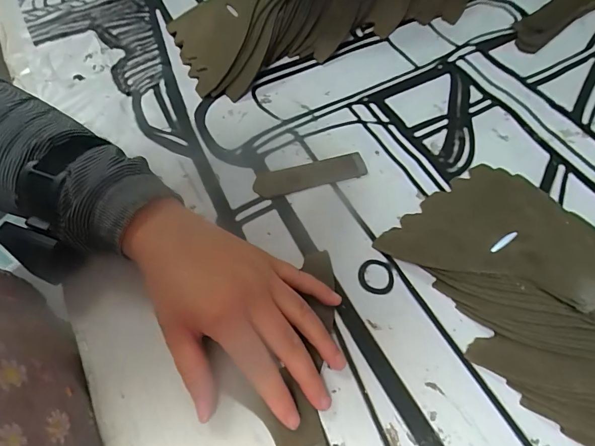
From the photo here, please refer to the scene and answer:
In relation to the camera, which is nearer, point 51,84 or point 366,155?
point 366,155

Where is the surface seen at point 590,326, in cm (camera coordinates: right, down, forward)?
(18.9, 6.7, 24.4)

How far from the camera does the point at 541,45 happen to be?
455 millimetres

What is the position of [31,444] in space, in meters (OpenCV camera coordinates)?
(-0.142, 0.118, 0.201)

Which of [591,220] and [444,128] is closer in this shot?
[591,220]

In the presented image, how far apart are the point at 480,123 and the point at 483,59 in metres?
0.112

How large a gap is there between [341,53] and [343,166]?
189 millimetres

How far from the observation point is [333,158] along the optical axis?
1.239ft

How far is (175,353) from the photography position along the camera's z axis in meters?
0.258

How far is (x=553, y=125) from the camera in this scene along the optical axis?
38.0 centimetres

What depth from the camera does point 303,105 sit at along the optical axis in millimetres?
425

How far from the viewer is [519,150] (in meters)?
0.369

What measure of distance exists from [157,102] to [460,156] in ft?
1.110

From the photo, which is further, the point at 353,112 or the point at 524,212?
the point at 353,112

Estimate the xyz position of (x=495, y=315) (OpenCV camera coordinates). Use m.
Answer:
(0.143, 0.067, 0.274)

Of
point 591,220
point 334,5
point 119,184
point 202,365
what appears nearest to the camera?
point 202,365

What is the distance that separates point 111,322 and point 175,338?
71mm

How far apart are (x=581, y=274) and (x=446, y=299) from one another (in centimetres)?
9.0

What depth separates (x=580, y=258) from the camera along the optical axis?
0.273 meters

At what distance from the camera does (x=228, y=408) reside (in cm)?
25.6

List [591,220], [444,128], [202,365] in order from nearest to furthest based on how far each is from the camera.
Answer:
[202,365]
[591,220]
[444,128]

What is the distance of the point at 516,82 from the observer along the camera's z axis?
1.373 feet

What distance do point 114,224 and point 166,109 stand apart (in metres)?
0.201
